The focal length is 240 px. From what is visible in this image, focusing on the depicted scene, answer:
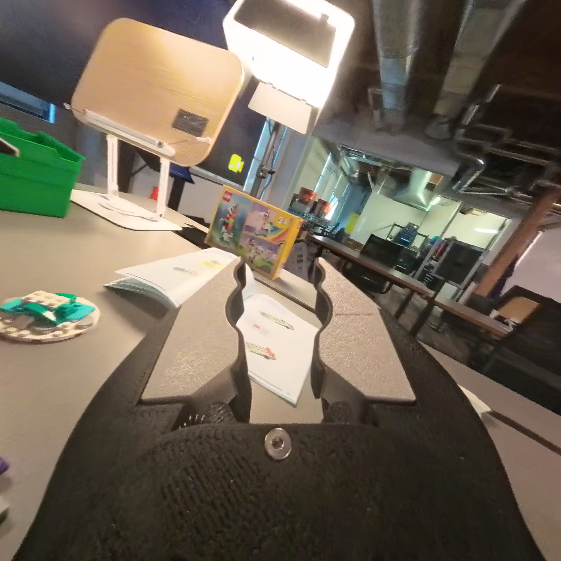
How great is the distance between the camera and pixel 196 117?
1.506 ft

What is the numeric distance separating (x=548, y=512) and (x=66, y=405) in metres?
0.406

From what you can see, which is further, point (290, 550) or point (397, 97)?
point (397, 97)

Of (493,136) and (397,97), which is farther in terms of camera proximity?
(493,136)

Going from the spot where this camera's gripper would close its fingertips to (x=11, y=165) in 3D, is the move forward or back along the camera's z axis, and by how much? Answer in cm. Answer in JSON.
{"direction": "forward", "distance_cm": 15.5}

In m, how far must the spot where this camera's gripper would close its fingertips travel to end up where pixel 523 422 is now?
0.485

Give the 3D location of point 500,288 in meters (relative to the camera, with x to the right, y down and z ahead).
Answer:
(3.830, 0.145, 4.089)

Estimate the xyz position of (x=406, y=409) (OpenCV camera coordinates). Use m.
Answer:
(0.032, 0.033, 0.060)

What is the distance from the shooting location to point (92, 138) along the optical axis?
7.015 feet

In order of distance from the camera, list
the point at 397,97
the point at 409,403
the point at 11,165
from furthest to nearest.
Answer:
the point at 397,97, the point at 11,165, the point at 409,403

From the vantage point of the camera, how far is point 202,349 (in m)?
0.076

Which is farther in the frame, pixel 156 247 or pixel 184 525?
pixel 156 247

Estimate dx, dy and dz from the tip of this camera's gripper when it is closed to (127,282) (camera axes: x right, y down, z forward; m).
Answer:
(-0.170, 0.015, 0.110)

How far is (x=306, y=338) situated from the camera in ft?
1.094

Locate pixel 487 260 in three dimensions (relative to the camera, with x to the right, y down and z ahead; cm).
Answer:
(438.4, -42.9, 497.7)

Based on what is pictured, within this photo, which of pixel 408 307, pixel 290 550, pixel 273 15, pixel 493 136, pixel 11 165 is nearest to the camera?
pixel 290 550

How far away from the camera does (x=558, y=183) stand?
11.249 feet

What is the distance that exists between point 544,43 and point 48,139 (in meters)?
4.316

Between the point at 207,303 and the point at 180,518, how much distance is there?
0.214 feet

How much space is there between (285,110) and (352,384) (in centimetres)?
79.2

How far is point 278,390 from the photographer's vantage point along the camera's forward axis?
0.222 m

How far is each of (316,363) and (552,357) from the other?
2136 mm

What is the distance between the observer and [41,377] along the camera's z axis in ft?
0.500

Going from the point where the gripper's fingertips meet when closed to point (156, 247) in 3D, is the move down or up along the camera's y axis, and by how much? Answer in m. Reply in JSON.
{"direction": "up", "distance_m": 0.048}

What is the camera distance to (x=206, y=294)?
102mm

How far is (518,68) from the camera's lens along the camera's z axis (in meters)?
2.688

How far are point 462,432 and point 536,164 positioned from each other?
5784 millimetres
